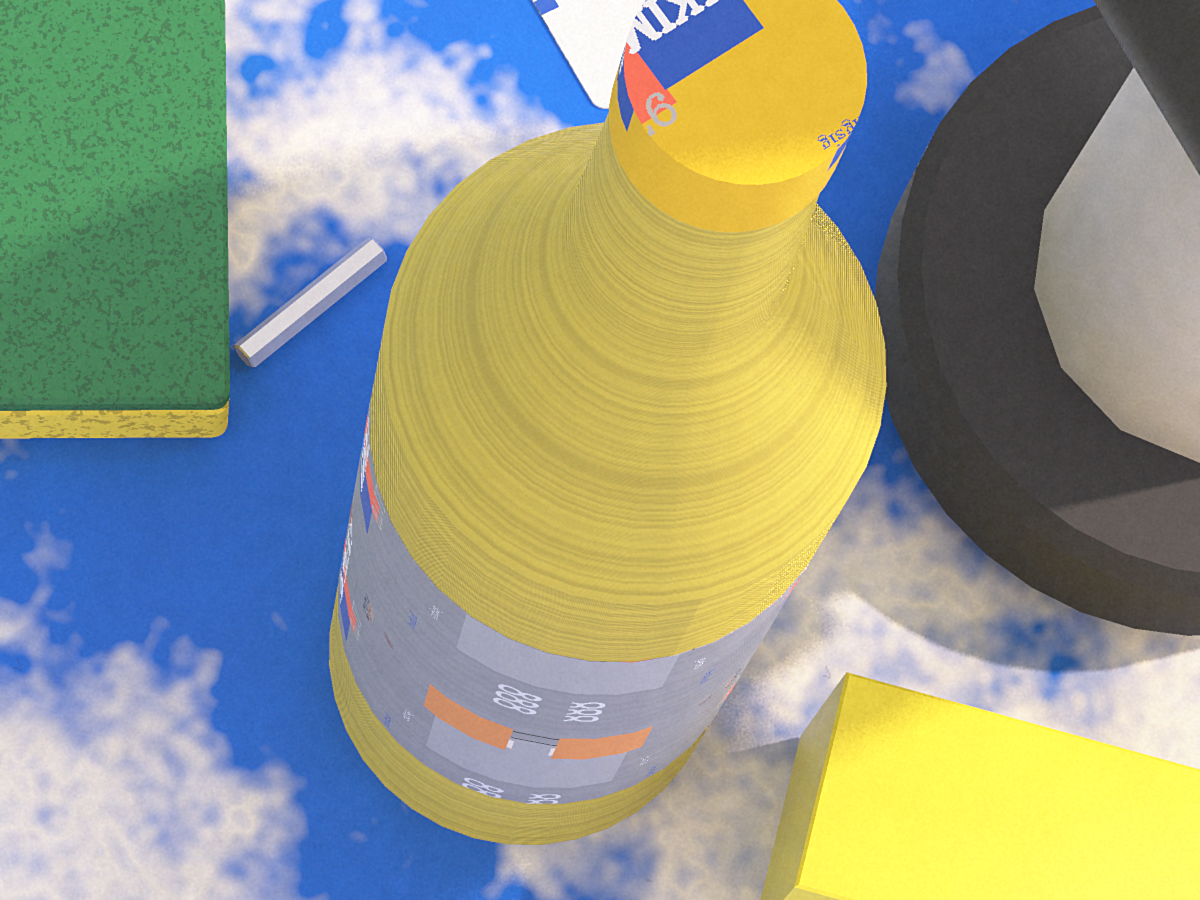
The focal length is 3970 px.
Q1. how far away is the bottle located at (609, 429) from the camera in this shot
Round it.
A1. 0.55 meters

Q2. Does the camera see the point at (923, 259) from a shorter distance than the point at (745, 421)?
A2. no

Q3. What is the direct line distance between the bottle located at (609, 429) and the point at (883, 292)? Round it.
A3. 0.24 meters

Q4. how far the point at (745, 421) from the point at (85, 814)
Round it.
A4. 0.24 meters

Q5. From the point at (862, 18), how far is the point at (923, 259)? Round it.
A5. 0.07 meters

